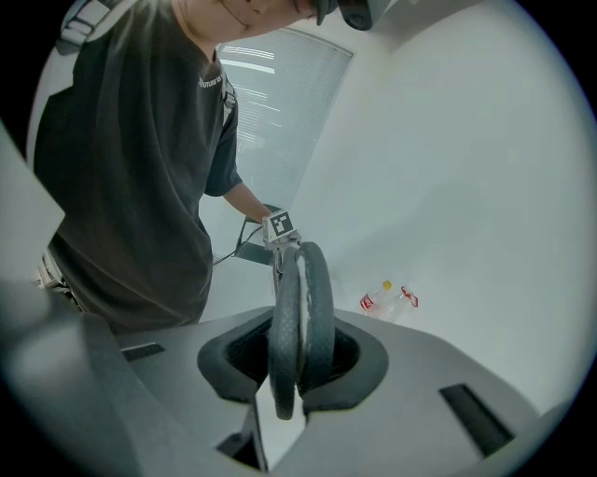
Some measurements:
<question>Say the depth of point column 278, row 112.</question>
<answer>Depth: 0.929m.</answer>
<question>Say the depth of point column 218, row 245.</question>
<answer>Depth: 1.447m.</answer>
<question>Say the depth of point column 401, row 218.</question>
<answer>Depth: 0.426m.</answer>
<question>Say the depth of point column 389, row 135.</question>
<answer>Depth: 0.473m.</answer>
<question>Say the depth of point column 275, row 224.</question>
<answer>Depth: 0.346m.</answer>
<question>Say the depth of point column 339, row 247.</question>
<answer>Depth: 0.729m.</answer>
